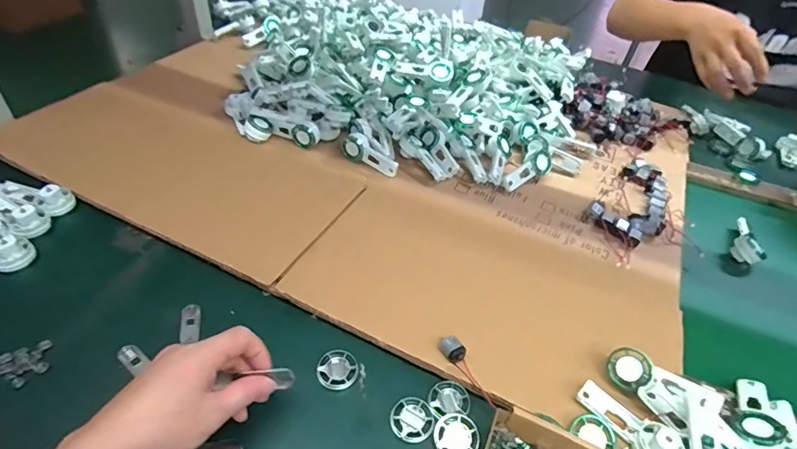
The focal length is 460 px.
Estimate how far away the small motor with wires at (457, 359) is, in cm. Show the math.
Edges: (437, 345), (496, 407)
Actual span ≈ 8.3 cm
Apparent span = sqrt((496 - 437)^2 + (407 - 345)^2) = 86 px
Distance from the camera = focal length * actual span / apparent span = 460 * 8.3 / 86 = 44.4 cm
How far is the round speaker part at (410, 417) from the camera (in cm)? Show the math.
Edges: (412, 396), (412, 443)
Actual span ≈ 4.4 cm
Apparent span = 443 - 396 = 47 px
Distance from the camera = focal length * actual span / apparent span = 460 * 4.4 / 47 = 43.1 cm
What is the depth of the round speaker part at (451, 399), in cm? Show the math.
Edges: (427, 398), (470, 398)
Actual span ≈ 4.1 cm
Apparent span = 470 - 427 = 43 px
Distance from the camera = focal length * actual span / apparent span = 460 * 4.1 / 43 = 43.9 cm
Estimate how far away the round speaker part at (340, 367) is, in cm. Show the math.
Edges: (315, 370), (359, 370)
Actual span ≈ 4.3 cm
Apparent span = 359 - 315 = 44 px
Distance from the camera = focal length * actual span / apparent span = 460 * 4.3 / 44 = 45.0 cm
